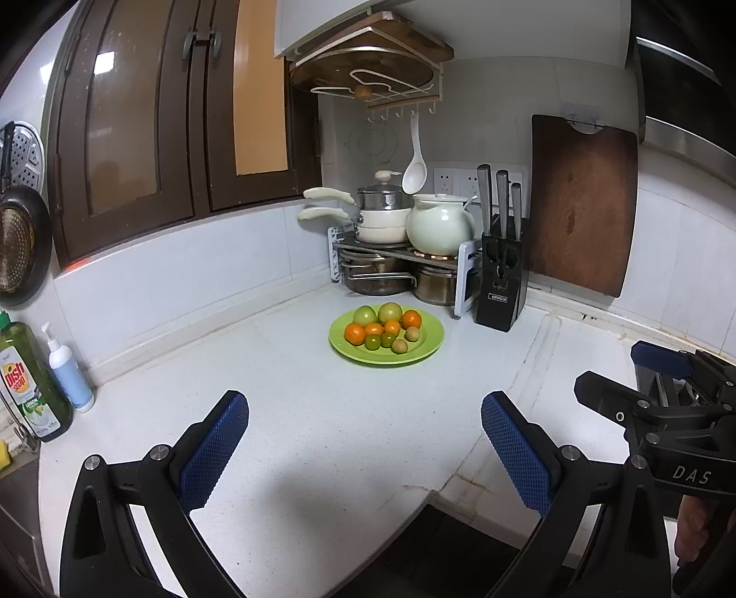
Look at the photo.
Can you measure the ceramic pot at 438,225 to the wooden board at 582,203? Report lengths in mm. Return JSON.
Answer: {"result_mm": 350}
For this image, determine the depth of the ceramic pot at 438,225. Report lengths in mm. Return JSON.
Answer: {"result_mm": 553}
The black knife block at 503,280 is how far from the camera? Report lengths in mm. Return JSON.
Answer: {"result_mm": 521}
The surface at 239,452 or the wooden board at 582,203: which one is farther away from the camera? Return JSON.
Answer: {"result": "wooden board at 582,203"}
